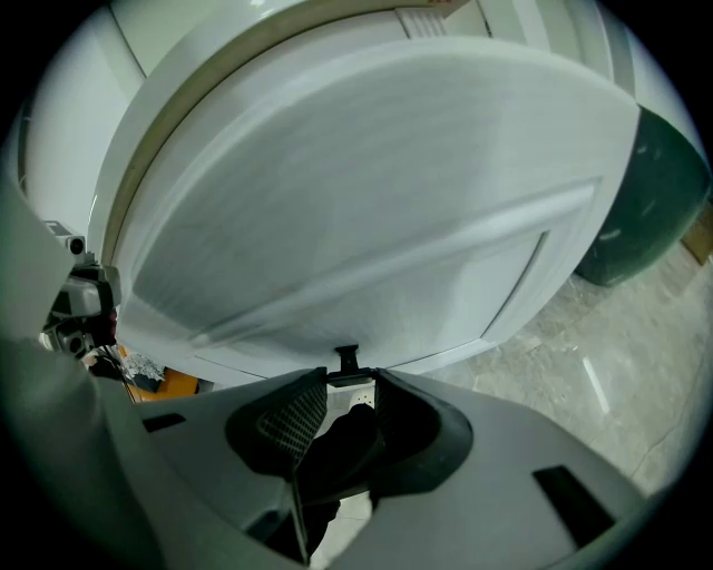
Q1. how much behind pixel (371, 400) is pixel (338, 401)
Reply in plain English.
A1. About 0.086 m further away.

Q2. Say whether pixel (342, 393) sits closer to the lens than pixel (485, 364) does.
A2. no

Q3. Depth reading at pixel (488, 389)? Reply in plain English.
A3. 0.399 m, roughly.

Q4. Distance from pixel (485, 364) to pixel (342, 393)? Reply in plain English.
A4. My estimate is 0.500 m.

